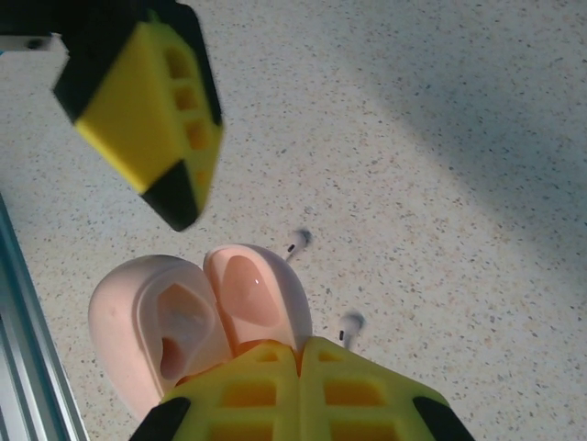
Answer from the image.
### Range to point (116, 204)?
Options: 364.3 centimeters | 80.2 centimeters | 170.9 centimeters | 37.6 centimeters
37.6 centimeters

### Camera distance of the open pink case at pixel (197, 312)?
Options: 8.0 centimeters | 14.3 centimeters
8.0 centimeters

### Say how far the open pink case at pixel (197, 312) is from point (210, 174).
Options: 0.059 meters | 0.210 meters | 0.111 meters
0.059 meters

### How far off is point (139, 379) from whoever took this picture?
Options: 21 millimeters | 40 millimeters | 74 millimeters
74 millimeters

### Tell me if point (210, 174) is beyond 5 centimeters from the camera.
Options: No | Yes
Yes

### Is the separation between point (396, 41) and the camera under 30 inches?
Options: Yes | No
Yes

